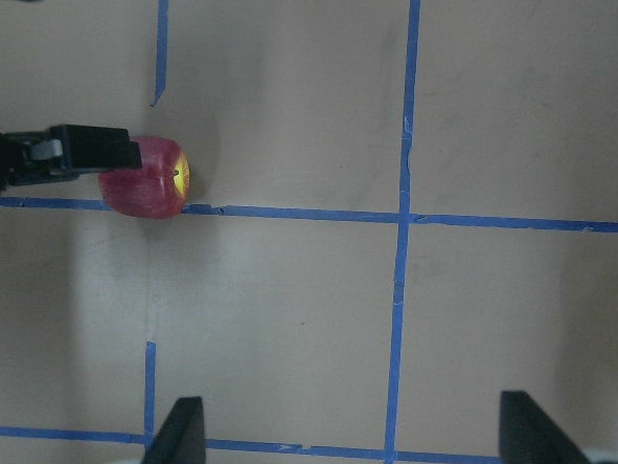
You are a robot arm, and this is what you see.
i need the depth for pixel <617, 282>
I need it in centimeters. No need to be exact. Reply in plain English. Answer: The distance between the lens and pixel <617, 282> is 47 cm.
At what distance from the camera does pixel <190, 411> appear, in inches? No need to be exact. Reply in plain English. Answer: Seen from the camera, pixel <190, 411> lies at a depth of 5 in.
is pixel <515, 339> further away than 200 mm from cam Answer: Yep
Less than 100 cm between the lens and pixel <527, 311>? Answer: Yep
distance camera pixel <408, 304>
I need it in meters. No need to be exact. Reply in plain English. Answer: From the viewpoint of this photo, pixel <408, 304> is 0.48 m away.
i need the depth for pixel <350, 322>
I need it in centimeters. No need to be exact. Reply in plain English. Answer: Pixel <350, 322> is at a depth of 48 cm.
